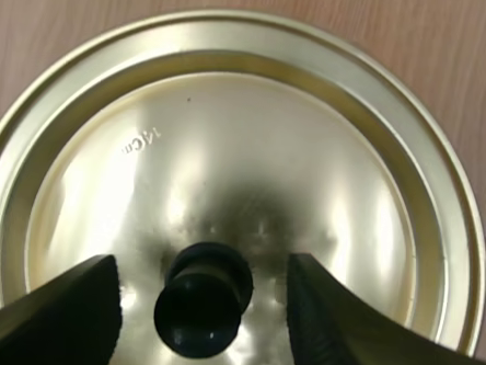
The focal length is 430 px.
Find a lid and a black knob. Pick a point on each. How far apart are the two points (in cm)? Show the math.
Lid: pixel (246, 132), depth: about 13.9 cm
Black knob: pixel (203, 301), depth: about 11.2 cm
Gap across the image: about 4.8 cm
Depth gap = 13.9 - 11.2 = 2.7 cm
Straight-line distance = sqrt(gap across the image^2 + depth gap^2) = sqrt(4.8^2 + 2.7^2) = 5.5 cm
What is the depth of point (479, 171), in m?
0.203
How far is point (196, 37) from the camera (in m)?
0.134
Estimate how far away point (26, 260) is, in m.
0.144
